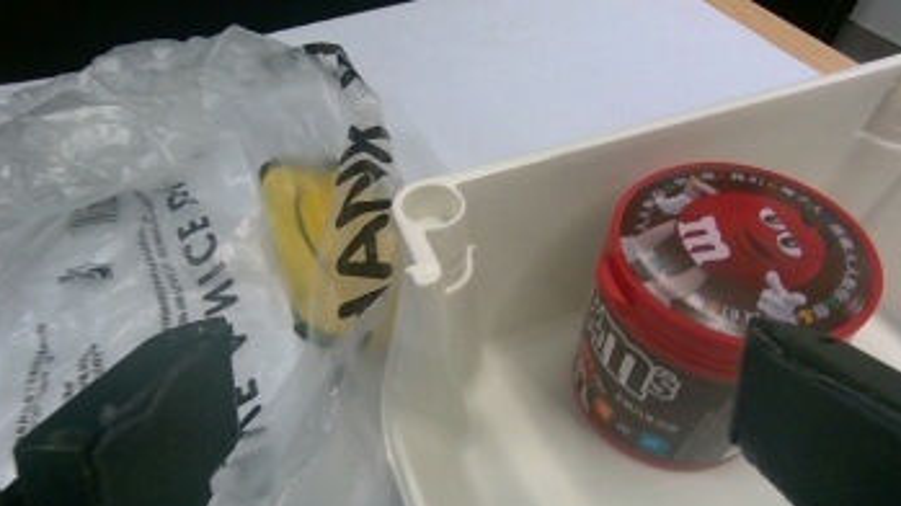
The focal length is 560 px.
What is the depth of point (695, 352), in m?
0.132
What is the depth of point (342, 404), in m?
0.149
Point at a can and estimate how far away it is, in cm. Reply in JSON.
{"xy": [734, 246], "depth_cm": 13.7}
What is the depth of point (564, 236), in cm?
18.1
